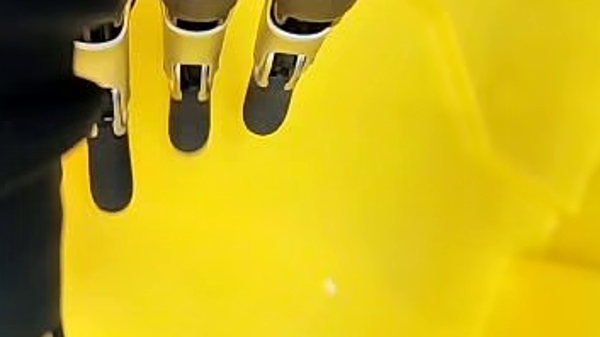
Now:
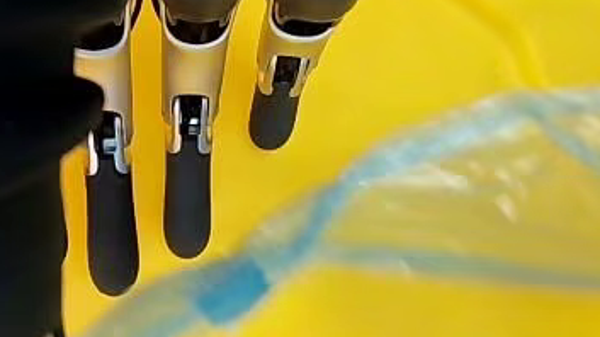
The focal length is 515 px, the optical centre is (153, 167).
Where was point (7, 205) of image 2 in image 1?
on the gripper
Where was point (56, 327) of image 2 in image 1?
on the gripper
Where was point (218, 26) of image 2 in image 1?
on the gripper
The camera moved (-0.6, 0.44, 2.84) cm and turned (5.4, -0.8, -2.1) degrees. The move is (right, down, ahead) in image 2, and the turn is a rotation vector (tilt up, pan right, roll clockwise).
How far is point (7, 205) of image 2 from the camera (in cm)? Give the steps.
Match in image 1: it moves with the camera, so can't triangulate
Depth by eye ≈ 5.7 cm
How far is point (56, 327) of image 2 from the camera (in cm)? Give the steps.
Match in image 1: it moves with the camera, so can't triangulate
Depth by eye ≈ 6.8 cm
